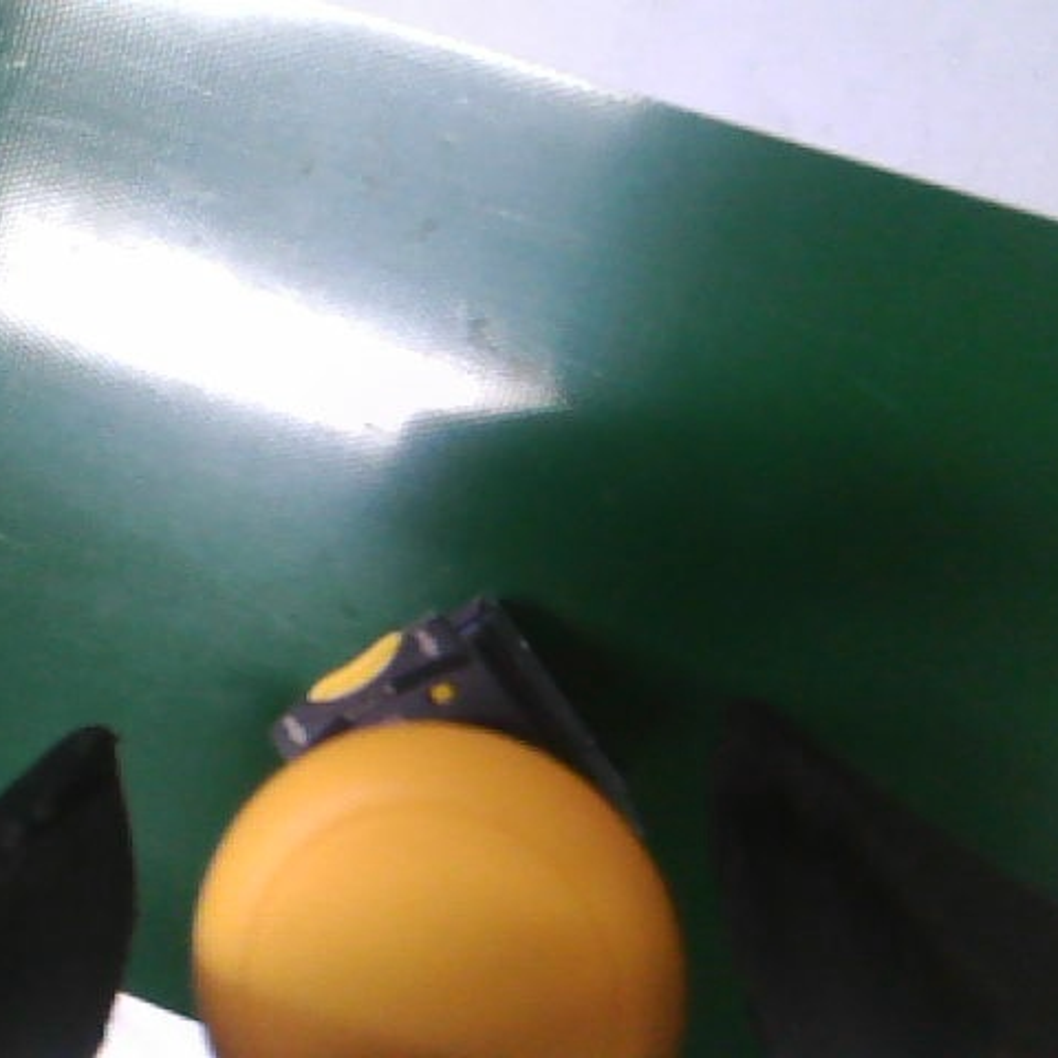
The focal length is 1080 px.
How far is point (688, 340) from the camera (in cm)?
15.3
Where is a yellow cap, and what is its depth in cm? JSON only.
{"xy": [441, 900], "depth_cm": 9.2}
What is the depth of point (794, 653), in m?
0.15
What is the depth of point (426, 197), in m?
0.16
